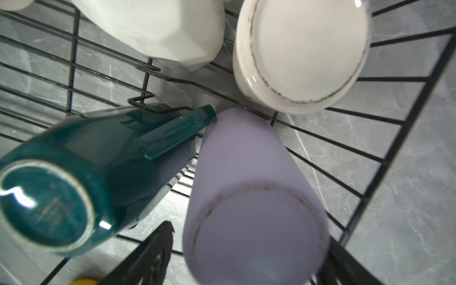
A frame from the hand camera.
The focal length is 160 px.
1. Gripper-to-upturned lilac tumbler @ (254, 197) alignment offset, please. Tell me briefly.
Correction is 0.7 centimeters right and 4.4 centimeters up.
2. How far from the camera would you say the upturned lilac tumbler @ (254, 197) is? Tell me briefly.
I'd estimate 5.8 centimeters.
